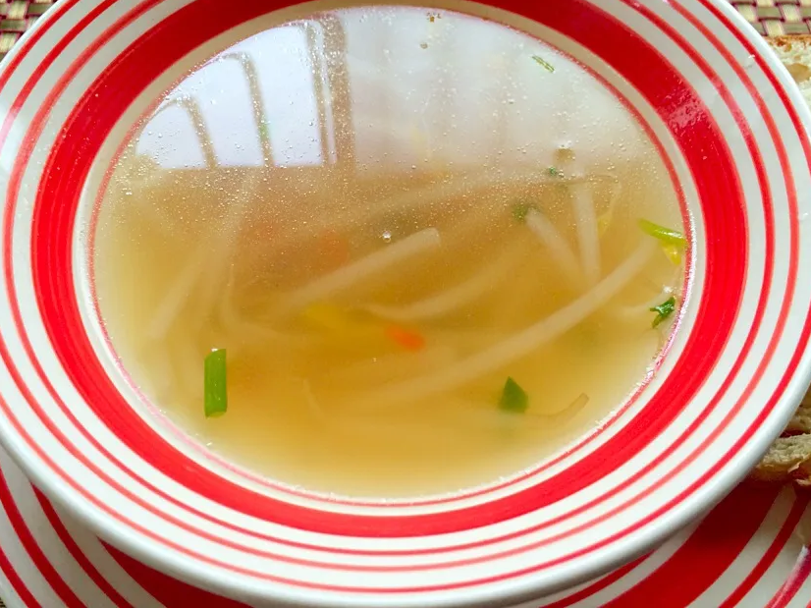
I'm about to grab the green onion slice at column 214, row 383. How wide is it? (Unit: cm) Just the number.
0.6
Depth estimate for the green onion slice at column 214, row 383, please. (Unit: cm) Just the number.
33.0
